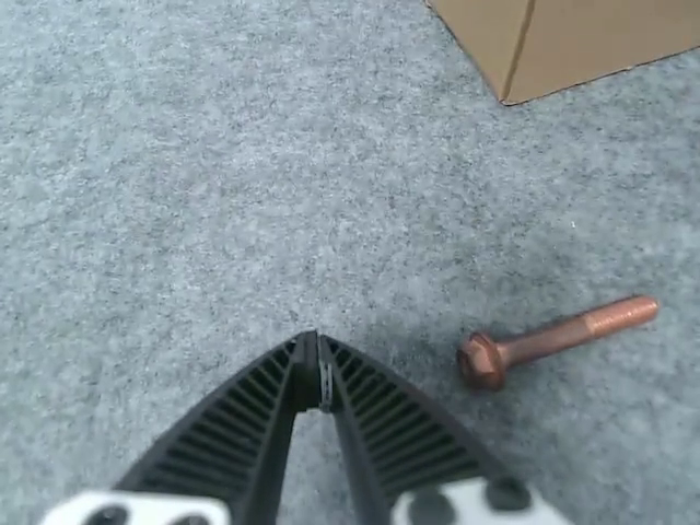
**Question:** What distance is the loose bolt at (552, 340) from the camera at?
**Answer:** About 0.170 m from the camera.

**Question:** What's the depth to point (593, 222)?
**Answer:** It's 0.202 m away.

**Question:** Estimate depth: point (440, 480).
**Answer:** I'd say 0.081 m.

